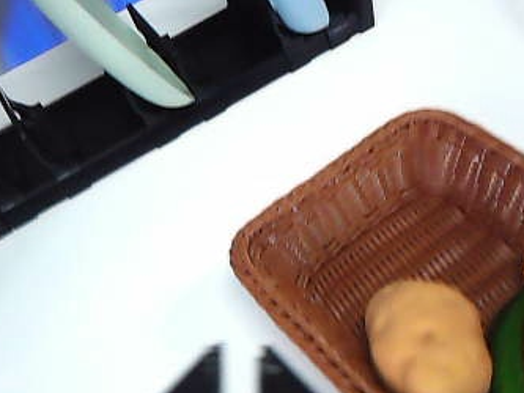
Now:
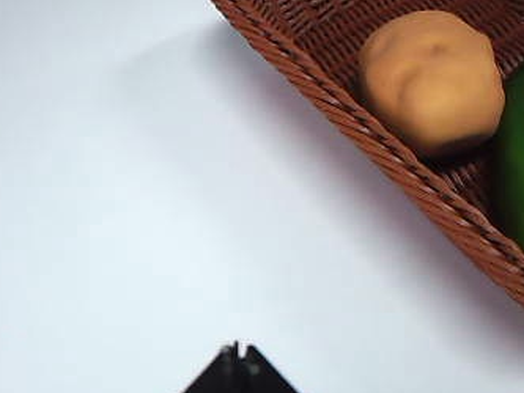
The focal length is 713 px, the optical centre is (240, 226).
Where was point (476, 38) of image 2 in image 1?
[461, 315]
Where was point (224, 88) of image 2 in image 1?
[253, 327]
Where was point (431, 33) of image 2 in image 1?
[422, 319]
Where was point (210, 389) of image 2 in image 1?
on the gripper
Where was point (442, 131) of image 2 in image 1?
out of view
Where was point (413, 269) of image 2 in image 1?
out of view
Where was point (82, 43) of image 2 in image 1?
[127, 286]
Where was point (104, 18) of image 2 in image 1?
[143, 258]
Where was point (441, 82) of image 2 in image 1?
[435, 366]
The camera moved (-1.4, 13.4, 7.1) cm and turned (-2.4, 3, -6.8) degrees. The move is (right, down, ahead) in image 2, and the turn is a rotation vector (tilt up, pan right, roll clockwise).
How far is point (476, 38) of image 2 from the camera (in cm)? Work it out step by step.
Match in image 1: (461, 315)
Lens distortion: small
Without the rotation = (461, 315) rotated by (2.4, -3, 6.8) degrees = (410, 307)
Disparity in y = 307 - 38 = 269 px
Pixels from centre = 307 - 226 = 81 px
Depth = (focal length * move down - pixels from centre * move ahead) / disparity = (713 * 13.4 - 81 * 7.1) / 269 = (9554.2 - 575.1) / 269 = 8979.1 / 269 = 33.4 cm
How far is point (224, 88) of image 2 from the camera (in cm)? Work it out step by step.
Match in image 1: (253, 327)
Lens distortion: small
Without the rotation = (253, 327) rotated by (2.4, -3, 6.8) degrees = (206, 295)
Disparity in y = 295 - 88 = 207 px
Pixels from centre = 295 - 226 = 69 px
Depth = (focal length * move down - pixels from centre * move ahead) / disparity = (713 * 13.4 - 69 * 7.1) / 207 = (9554.2 - 489.9) / 207 = 9064.3 / 207 = 43.8 cm
